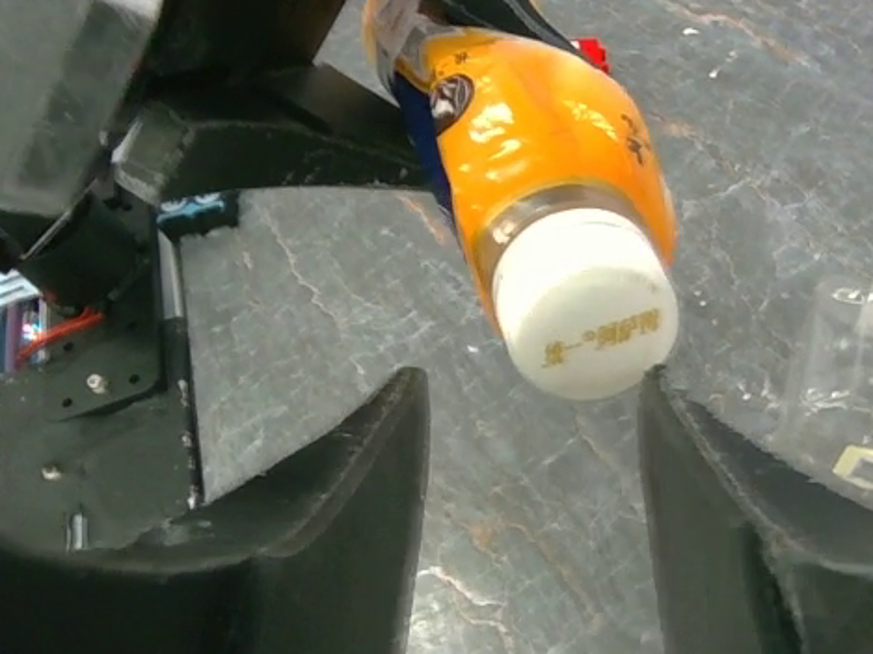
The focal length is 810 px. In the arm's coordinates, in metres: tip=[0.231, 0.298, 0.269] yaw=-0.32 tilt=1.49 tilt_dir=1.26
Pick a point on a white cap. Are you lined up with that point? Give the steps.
White cap: pixel (589, 306)
Where the gripper would land if lowered vertically: (533, 380)
Gap right in the image ~ 0.012 m
Gap up in the image ~ 0.001 m
Image right, in the arm's axes = (cos(yaw), sin(yaw)) = (cos(-0.32), sin(-0.32)) = (0.949, -0.315)
Image up, in the arm's axes = (-sin(yaw), cos(yaw)) = (0.315, 0.949)
Move = gap right * image right + gap up * image up = 0.012 * (0.949, -0.315) + 0.001 * (0.315, 0.949) = (0.012, -0.003) m
New position = tip + move = (0.231, 0.298) + (0.012, -0.003) = (0.243, 0.295) m
Distance to move = sqrt(0.012**2 + (-0.003)**2) = 0.012 m
Lined up (within 0.02 m)? 0.012 < 0.02, so yes
